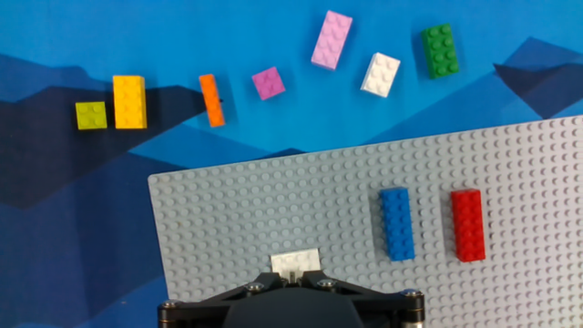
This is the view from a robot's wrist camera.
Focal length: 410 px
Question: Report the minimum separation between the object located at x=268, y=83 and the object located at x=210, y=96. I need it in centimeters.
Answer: around 2.3 cm

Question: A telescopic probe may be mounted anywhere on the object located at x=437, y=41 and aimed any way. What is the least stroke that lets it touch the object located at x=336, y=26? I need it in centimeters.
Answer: around 4.7 cm

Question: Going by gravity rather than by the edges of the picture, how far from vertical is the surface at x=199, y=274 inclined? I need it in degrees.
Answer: around 89 deg

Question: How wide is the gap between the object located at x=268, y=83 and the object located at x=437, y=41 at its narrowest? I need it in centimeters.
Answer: around 9.4 cm

